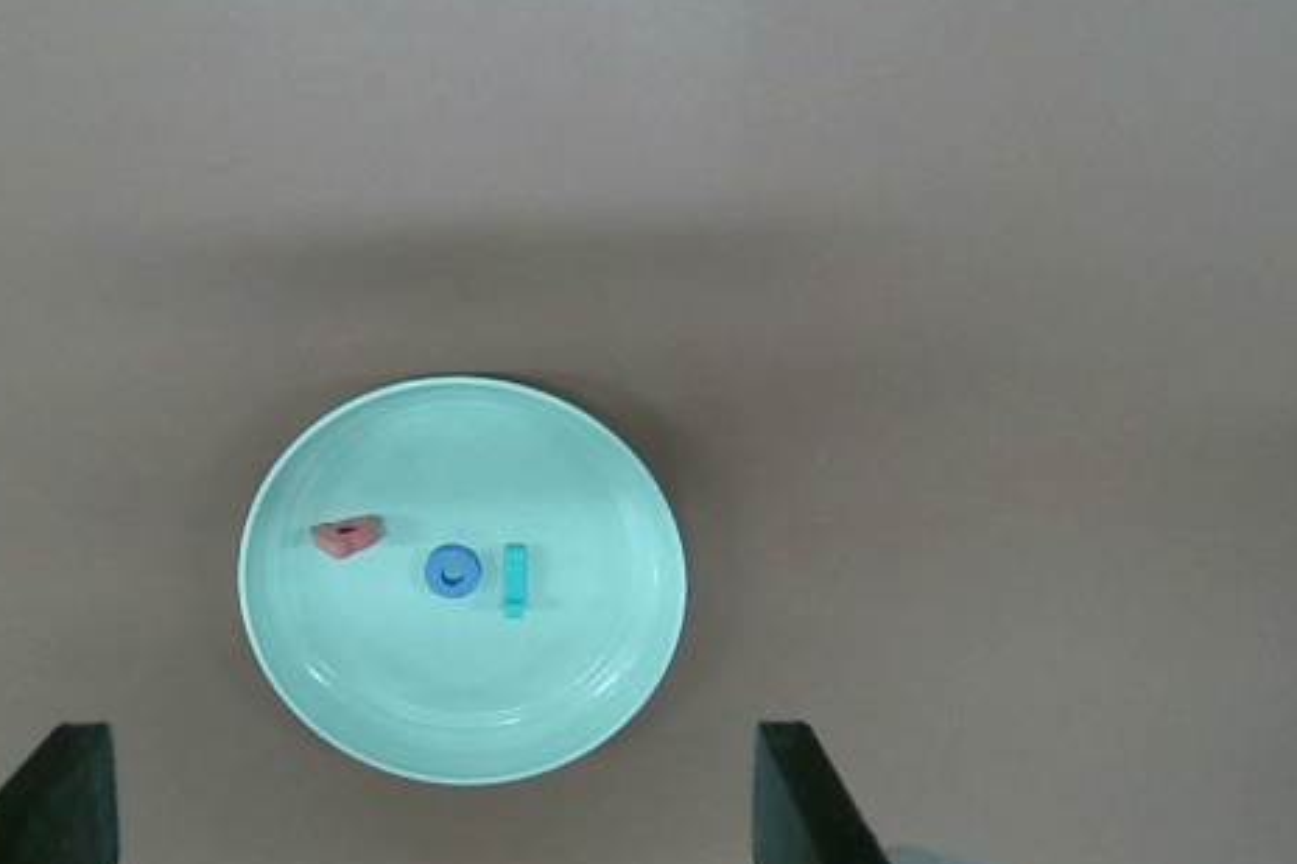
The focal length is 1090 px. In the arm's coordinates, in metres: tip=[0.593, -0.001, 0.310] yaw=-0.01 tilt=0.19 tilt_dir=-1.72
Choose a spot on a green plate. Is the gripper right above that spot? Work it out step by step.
Green plate: pixel (300, 633)
Going straight down, the gripper lands at: (501, 280)
Error right in the image ≈ -0.095 m
Error up in the image ≈ -0.161 m
Image right, in the arm's axes = (cos(yaw), sin(yaw)) = (cos(-0.01), sin(-0.01)) = (1.000, -0.010)
Image up, in the arm's axes = (-sin(yaw), cos(yaw)) = (0.010, 1.000)
Move = error right · image right + error up · image up = -0.095 · (1.000, -0.010) + (-0.161) · (0.010, 1.000) = (-0.097, -0.160) m
New position = tip + move = (0.593, -0.001) + (-0.097, -0.160) = (0.496, -0.161) m
Length of the move = √((-0.097)² + (-0.160)²) = 0.187 m
Lined up (within 0.02 m)? 0.187 ≥ 0.02, so no
